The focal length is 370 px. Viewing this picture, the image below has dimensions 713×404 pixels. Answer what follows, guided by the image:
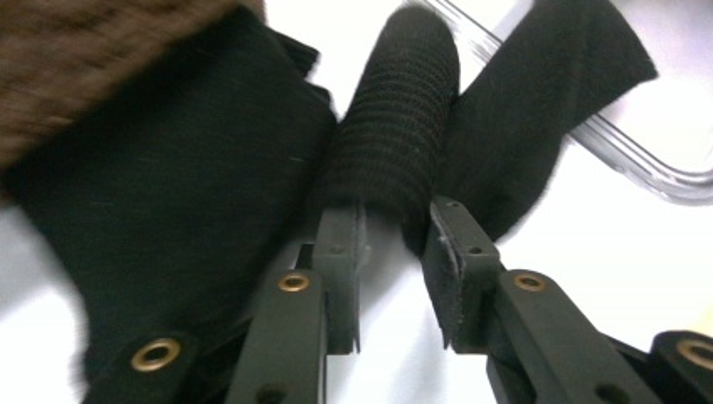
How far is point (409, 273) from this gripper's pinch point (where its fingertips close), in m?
0.017

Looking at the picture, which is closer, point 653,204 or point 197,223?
point 197,223

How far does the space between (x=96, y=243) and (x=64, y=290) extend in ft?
0.066

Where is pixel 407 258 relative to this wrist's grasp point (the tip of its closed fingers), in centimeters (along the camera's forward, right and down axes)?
(-0.7, 0.4, 1.0)

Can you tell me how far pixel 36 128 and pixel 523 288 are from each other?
0.128m

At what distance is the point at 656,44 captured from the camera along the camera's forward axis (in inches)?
6.95

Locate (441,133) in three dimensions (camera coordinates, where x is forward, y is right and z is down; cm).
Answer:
(10.9, 2.6, -2.0)

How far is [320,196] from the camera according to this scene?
98mm

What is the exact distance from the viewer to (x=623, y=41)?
0.127 metres

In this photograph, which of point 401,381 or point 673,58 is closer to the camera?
point 401,381

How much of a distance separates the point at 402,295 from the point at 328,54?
101 mm

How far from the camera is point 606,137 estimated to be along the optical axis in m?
0.148

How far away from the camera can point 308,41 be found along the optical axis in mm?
152

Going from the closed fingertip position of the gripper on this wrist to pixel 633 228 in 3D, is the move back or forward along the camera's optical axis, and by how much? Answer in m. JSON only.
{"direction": "forward", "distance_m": 0.022}

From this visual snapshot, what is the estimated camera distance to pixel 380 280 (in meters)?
0.116

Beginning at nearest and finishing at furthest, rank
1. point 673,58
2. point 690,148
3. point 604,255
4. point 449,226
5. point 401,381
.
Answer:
1. point 449,226
2. point 401,381
3. point 604,255
4. point 690,148
5. point 673,58

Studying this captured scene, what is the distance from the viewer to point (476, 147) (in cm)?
11.5

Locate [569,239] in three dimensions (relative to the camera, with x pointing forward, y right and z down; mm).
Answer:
(130, 77, 14)

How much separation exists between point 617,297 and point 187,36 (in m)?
0.166

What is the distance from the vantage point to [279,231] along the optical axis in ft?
0.319

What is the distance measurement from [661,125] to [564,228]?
7.4 cm

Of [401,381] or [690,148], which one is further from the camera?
[690,148]

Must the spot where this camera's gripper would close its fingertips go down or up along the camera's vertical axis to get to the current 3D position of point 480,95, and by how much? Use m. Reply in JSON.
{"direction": "up", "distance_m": 0.043}

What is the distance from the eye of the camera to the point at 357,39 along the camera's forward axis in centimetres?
15.6

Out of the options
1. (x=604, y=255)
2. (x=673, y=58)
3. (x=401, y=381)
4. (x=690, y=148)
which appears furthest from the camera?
(x=673, y=58)

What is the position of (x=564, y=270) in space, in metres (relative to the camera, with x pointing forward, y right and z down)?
(0.125, 0.072, 0.024)
